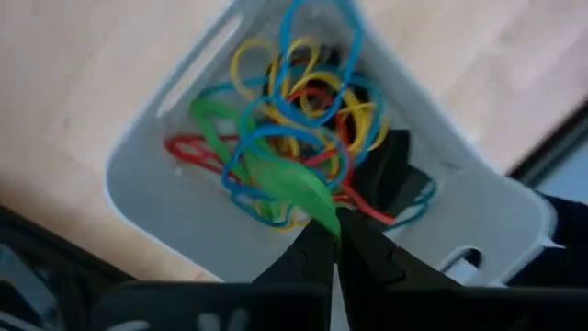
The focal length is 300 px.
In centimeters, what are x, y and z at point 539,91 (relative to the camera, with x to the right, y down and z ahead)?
(18.3, -5.8, 22.2)

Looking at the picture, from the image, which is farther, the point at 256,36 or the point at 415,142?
the point at 415,142

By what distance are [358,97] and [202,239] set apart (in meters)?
0.122

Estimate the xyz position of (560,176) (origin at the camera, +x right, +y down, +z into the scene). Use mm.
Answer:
(220, 7, 245)

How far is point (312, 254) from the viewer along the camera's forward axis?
69 millimetres

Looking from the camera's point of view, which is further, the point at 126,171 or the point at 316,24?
the point at 316,24

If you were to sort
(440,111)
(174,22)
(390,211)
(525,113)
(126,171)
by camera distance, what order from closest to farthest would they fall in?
1. (126,171)
2. (440,111)
3. (174,22)
4. (390,211)
5. (525,113)

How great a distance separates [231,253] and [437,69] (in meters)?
0.182

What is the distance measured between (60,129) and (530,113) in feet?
1.092

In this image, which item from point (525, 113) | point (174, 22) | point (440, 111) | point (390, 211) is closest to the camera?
point (440, 111)

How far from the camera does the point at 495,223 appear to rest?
17.7cm

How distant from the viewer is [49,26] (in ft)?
0.555

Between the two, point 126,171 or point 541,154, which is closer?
point 126,171

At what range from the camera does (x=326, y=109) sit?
173mm

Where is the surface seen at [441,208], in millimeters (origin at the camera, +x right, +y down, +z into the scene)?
(109, 30, 223)

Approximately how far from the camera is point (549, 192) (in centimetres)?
24.8

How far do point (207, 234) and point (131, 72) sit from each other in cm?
11.1

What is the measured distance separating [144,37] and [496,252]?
24.3 centimetres

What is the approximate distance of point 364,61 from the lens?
0.179 meters

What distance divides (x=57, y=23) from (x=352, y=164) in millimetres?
191

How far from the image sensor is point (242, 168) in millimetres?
190

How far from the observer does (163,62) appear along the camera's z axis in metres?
0.183

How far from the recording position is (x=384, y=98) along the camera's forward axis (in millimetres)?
203
